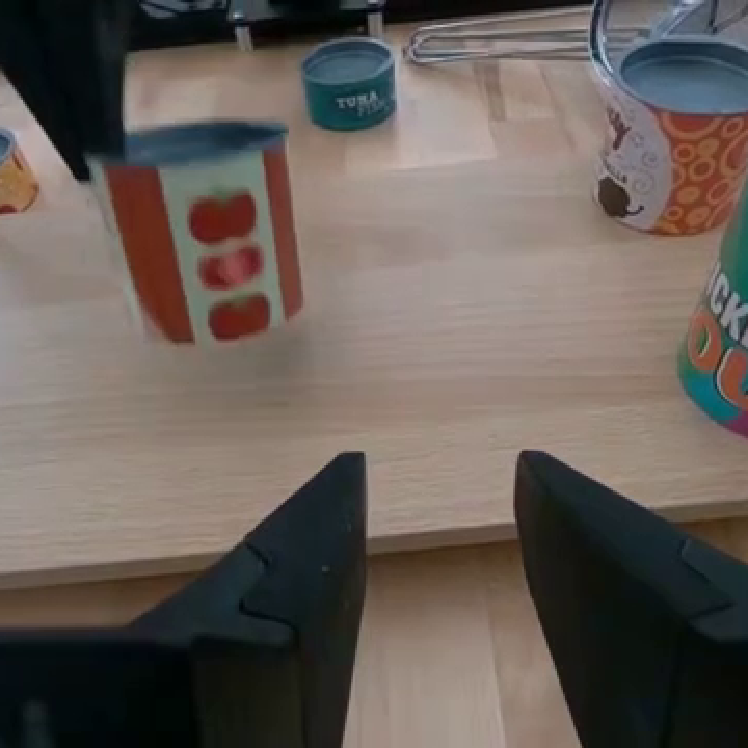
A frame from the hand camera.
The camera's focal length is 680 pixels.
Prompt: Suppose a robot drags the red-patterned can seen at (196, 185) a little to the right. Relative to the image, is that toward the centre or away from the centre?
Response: toward the centre

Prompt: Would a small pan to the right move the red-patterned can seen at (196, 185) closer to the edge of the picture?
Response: yes

